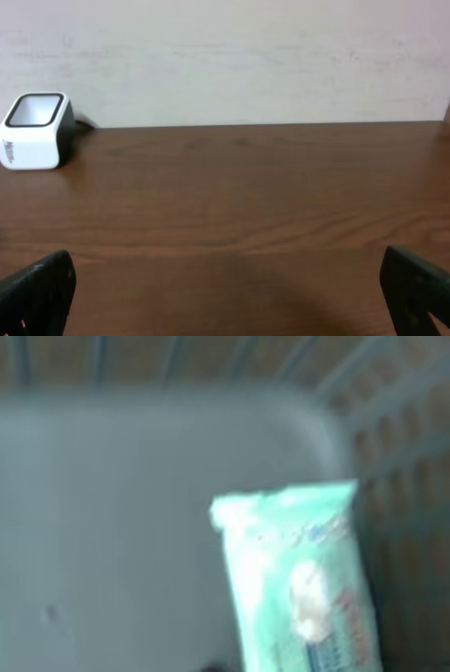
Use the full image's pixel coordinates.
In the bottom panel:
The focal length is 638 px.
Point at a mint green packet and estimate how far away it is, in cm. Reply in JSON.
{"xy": [298, 606], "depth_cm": 34.0}
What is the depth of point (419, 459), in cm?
32.1
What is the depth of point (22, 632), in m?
0.316
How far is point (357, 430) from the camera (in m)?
0.367
